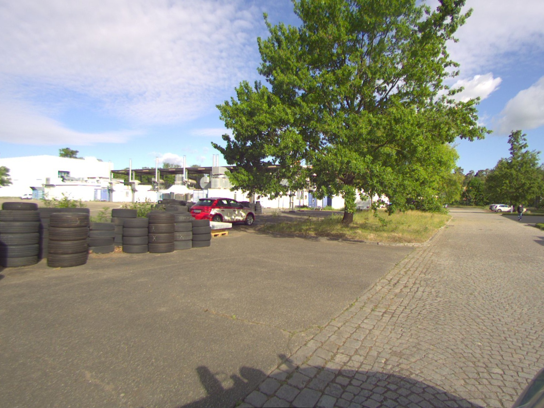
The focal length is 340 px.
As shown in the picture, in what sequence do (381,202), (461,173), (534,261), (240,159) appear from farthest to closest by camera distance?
(461,173), (240,159), (381,202), (534,261)

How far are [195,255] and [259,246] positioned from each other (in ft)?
7.70

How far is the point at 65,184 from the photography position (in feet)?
263

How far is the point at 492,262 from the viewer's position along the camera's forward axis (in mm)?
8458

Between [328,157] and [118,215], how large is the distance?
6516mm

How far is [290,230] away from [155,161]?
61.0m

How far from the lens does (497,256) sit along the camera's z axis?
931 cm

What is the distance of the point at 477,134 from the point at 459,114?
36.3 inches

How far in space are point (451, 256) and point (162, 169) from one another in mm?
69780

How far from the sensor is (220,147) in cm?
1395

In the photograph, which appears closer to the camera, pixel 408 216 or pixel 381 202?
pixel 381 202

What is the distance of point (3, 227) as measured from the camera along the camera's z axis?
6594 millimetres

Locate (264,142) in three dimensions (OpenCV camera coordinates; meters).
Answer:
(-0.29, -2.37, 13.49)

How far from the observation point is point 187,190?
208 feet

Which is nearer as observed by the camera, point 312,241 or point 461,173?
point 312,241

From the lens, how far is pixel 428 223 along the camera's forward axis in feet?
61.5

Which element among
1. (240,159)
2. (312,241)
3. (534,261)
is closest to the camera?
(534,261)

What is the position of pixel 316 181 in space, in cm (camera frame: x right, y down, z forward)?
(163, -80, 1229)

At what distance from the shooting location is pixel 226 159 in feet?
46.4

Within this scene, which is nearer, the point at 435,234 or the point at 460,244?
the point at 460,244

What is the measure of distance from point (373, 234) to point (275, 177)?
453 centimetres

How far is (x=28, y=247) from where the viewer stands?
22.1ft

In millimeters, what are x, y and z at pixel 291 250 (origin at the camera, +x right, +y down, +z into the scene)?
(560, 1275, 9620)
